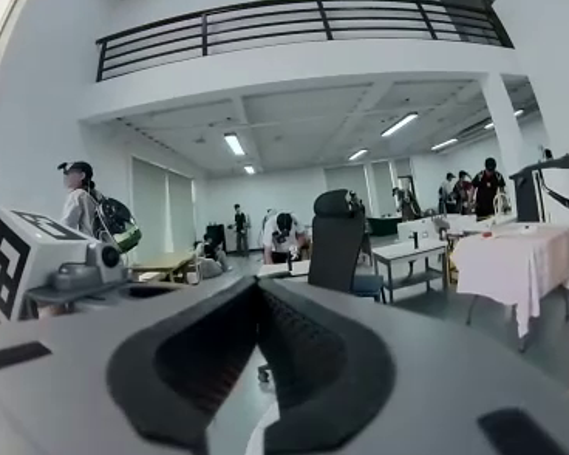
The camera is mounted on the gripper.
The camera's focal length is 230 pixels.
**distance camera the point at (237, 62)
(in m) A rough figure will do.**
1.9 m

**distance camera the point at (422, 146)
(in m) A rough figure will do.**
4.8 m

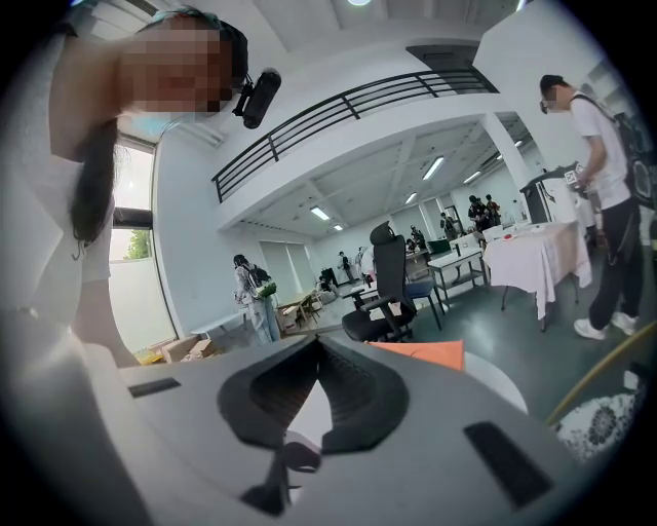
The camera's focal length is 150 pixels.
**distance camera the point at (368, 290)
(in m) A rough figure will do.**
1.9 m

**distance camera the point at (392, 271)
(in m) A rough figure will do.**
1.2 m

